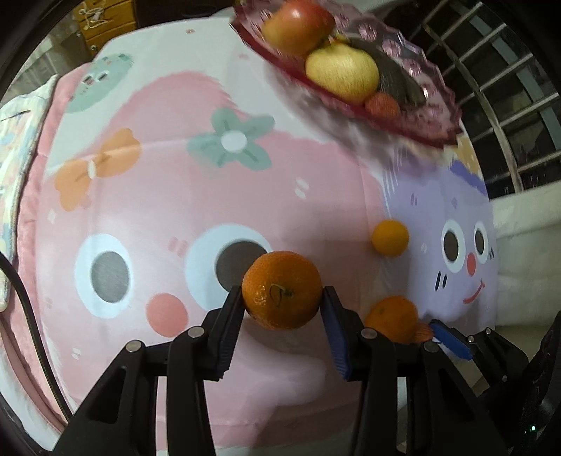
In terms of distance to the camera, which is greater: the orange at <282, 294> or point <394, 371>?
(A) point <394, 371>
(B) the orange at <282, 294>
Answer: (B) the orange at <282, 294>
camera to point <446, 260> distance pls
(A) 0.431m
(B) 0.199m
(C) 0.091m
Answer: (B) 0.199m
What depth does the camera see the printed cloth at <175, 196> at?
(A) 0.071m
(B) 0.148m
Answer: (B) 0.148m
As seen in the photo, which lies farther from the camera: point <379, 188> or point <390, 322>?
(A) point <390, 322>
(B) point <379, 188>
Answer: (B) point <379, 188>
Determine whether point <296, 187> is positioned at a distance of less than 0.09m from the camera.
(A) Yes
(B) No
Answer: (B) No
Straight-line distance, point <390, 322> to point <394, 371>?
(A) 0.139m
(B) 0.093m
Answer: (B) 0.093m
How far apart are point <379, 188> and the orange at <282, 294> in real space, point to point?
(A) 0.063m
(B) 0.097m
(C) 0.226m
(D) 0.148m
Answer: (D) 0.148m
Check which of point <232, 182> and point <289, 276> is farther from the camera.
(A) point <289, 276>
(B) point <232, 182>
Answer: (B) point <232, 182>
